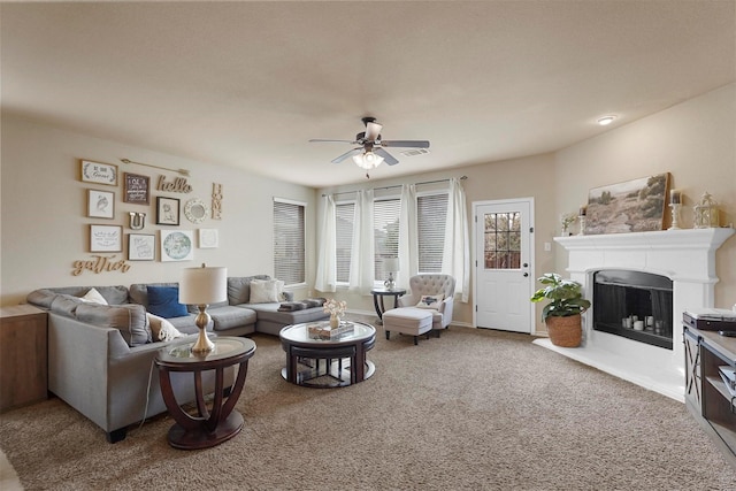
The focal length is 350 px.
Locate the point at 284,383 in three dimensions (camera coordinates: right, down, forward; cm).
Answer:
(-81, 135, 338)

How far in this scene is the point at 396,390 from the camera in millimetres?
3188

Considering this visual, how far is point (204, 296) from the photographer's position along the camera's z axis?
2352 mm

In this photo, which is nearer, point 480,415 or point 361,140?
point 480,415

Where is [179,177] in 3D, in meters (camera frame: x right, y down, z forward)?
(-2.79, -1.01, 5.13)

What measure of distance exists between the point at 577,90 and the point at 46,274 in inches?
227

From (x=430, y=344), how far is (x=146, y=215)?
4.27m

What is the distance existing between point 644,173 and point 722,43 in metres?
1.60

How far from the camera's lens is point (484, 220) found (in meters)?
5.64

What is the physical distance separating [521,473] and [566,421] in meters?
0.85

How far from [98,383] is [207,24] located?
2519 millimetres

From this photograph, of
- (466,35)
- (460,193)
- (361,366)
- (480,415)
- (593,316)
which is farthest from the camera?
(460,193)

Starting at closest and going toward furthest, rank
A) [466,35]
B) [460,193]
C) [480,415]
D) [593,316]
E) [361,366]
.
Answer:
[466,35], [480,415], [361,366], [593,316], [460,193]

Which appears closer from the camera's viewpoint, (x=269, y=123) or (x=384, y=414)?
(x=384, y=414)

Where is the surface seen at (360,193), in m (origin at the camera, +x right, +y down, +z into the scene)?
(-0.15, -1.03, 6.87)

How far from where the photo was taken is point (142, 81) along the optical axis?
2.85m

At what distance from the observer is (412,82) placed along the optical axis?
2.89 meters

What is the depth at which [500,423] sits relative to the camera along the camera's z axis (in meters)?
2.58

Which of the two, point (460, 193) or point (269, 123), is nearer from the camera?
point (269, 123)

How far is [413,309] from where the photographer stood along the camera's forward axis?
511cm

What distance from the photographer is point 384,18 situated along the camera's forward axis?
2.11 meters

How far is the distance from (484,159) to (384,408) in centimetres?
402

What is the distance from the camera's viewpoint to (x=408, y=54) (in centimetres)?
249
